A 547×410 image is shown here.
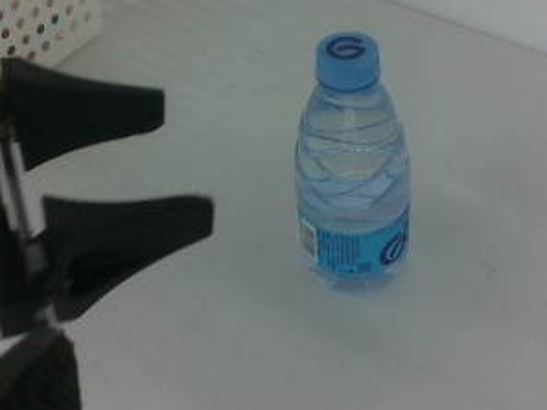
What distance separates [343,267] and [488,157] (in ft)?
0.52

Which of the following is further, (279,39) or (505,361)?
(279,39)

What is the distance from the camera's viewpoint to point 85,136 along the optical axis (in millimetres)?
387

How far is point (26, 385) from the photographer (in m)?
0.10

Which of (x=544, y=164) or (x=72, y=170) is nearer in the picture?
(x=544, y=164)

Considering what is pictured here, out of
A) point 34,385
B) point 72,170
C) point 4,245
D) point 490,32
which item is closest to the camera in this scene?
point 34,385

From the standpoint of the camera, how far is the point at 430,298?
50.1 centimetres

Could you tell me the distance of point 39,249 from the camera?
0.32 m

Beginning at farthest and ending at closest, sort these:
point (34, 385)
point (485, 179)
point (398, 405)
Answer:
point (485, 179)
point (398, 405)
point (34, 385)

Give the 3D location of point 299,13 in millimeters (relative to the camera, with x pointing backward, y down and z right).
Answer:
(-710, -165, 22)

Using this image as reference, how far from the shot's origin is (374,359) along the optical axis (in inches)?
18.77

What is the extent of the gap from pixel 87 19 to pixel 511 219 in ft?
1.23

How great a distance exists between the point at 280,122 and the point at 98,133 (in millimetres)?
247

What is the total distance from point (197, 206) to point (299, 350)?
174 millimetres

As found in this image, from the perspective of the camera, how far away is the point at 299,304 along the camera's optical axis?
50.8cm

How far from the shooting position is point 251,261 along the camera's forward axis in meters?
0.53

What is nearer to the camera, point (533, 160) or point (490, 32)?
point (533, 160)

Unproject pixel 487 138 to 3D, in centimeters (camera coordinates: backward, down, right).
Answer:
(-58.9, -4.7, 15.2)

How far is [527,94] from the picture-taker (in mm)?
616

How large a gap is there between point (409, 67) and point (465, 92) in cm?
5.1

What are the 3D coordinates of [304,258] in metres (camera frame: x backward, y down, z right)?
(-0.529, 0.034, 0.020)

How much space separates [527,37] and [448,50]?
0.203 feet

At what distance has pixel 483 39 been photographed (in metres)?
0.67
